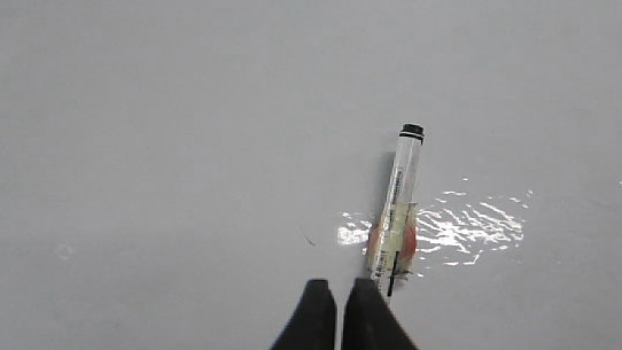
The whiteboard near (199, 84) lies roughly 0.289 metres from the fingertips.
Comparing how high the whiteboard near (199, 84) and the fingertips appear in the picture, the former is higher.
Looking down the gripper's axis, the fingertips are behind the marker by 0.210 metres.
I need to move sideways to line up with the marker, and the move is 0.035 metres right.
